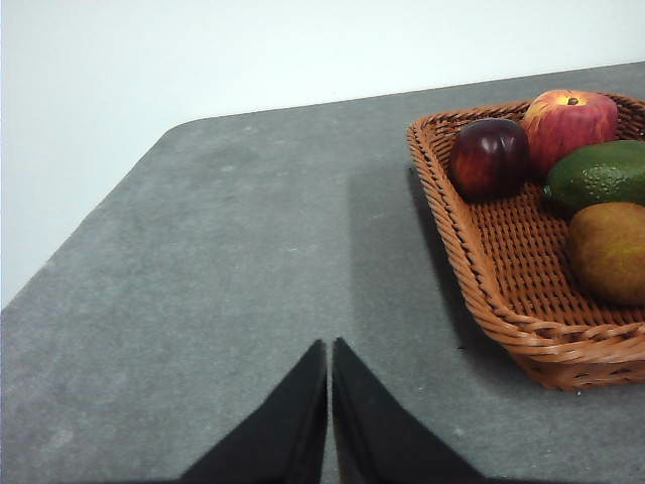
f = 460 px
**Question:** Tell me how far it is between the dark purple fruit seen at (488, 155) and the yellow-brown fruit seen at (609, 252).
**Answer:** About 12 centimetres.

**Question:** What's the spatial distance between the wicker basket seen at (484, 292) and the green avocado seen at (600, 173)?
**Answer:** Estimated: 16 centimetres.

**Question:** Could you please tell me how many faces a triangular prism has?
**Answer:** Five faces.

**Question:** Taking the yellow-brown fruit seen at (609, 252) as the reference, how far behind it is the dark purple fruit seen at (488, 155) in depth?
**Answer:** 10 centimetres.

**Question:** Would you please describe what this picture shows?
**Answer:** A brown woven basket holding several fruits sits on a gray surface, with the dark tips of a gripper at the bottom edge.

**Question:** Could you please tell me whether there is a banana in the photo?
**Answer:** No, there isn't.

